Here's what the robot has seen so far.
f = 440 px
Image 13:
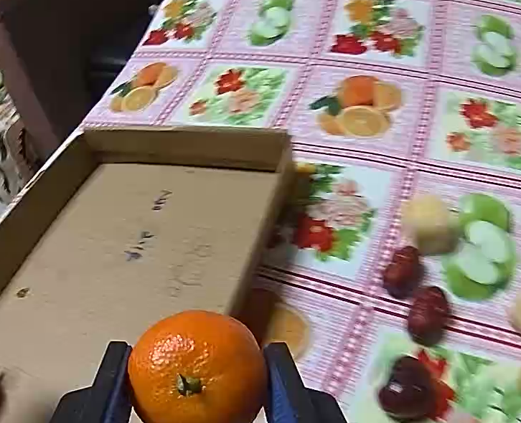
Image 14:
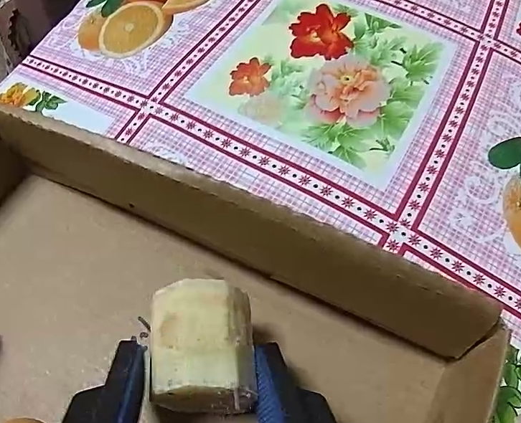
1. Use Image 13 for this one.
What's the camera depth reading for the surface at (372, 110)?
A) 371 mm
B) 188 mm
A)
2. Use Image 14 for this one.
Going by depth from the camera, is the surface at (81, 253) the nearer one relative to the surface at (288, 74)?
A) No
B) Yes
B)
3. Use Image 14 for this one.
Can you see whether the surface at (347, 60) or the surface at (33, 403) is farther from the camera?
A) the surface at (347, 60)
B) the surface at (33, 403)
A)
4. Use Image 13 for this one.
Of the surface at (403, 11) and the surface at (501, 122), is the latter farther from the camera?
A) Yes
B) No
B)
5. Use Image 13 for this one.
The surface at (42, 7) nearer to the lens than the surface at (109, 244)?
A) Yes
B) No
B)
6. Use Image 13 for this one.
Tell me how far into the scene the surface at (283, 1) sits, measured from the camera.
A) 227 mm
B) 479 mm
B)
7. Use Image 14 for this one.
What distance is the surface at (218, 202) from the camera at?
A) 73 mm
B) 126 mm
B)
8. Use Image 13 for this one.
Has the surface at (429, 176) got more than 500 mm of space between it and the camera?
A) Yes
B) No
B)
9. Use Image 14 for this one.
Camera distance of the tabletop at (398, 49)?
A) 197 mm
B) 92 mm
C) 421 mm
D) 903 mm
A)
